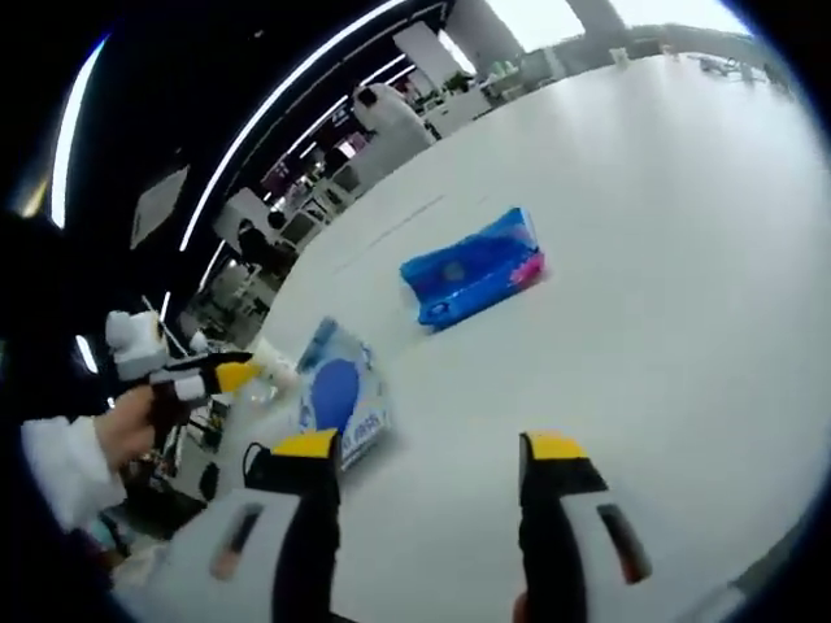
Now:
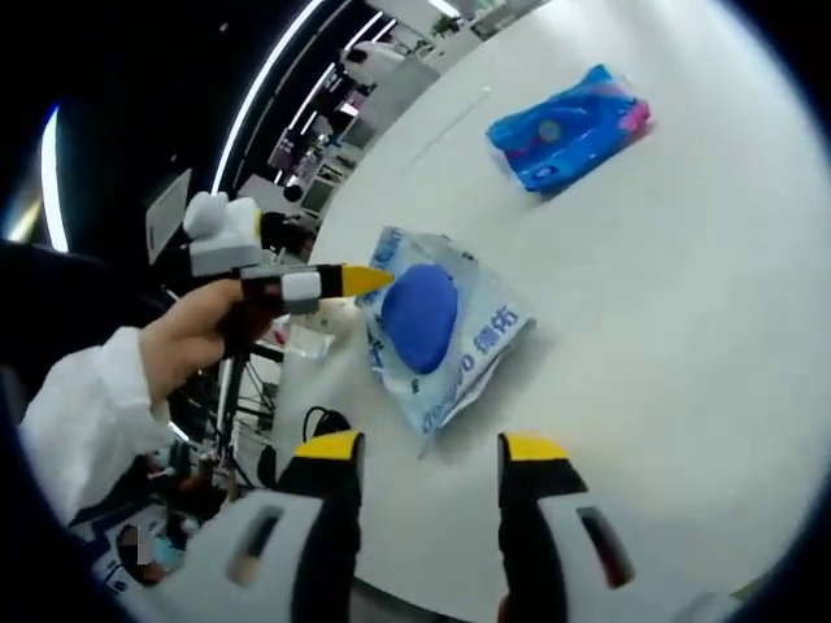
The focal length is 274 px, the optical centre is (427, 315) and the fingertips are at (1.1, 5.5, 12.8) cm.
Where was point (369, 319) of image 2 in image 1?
[304, 386]
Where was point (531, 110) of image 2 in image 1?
[443, 251]
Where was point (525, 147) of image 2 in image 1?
[430, 283]
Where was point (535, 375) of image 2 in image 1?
[387, 462]
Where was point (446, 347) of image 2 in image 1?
[345, 425]
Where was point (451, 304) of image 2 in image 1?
[352, 396]
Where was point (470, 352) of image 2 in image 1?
[350, 436]
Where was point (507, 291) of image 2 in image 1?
[382, 401]
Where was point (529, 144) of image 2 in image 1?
[434, 281]
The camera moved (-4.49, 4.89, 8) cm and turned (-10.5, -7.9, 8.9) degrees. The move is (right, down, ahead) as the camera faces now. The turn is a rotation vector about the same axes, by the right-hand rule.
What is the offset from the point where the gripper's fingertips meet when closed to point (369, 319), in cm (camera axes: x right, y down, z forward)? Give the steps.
In image 1: (304, 386)
Lens distortion: too large to triangulate
Depth by eye ≈ 29.0 cm
Right of the camera = (x − centre x) × depth / focal length = (369 − 427) × 29.0 / 274 = -6.1 cm
Down from the camera = (y − centre y) × depth / focal length = (319 − 315) × 29.0 / 274 = 0.4 cm
From the fingertips = (right, down, depth) − fingertips = (-6.1, 0.4, 29.0) − (1.1, 5.5, 12.8) = (-7.2, -5.1, 16.2) cm
Between the fingers? no
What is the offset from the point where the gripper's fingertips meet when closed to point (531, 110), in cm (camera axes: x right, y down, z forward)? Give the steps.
In image 1: (443, 251)
Lens distortion: too large to triangulate
Depth by eye ≈ 15.7 cm
Right of the camera ≈ 8.1 cm
Down from the camera ≈ -16.0 cm
From the fingertips = (right, down, depth) − fingertips = (8.1, -16.0, 15.7) − (1.1, 5.5, 12.8) = (7.0, -21.5, 2.9) cm
Between the fingers? no
